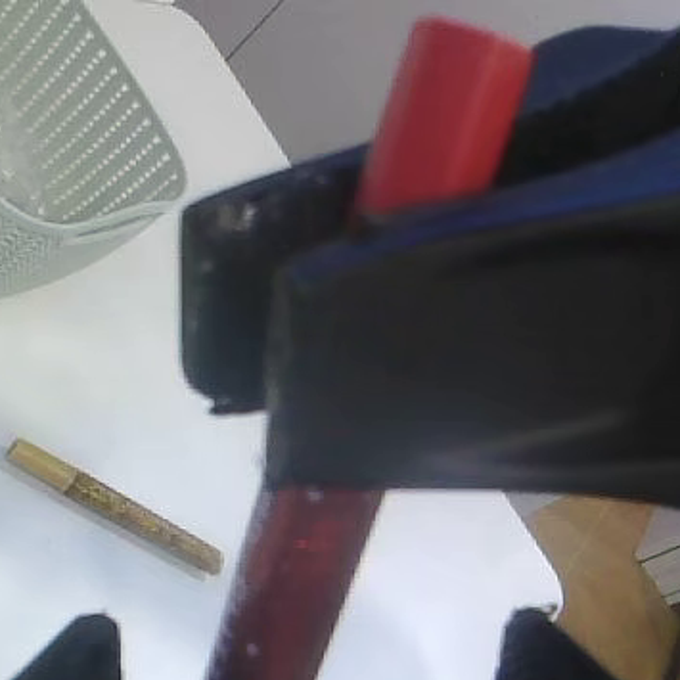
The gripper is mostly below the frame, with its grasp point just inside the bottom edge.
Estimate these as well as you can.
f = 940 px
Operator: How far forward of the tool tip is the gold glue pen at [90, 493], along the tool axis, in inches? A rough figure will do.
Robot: 12 inches
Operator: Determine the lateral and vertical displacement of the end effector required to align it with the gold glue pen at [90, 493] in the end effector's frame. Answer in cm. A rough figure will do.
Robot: left: 10 centimetres / down: 12 centimetres
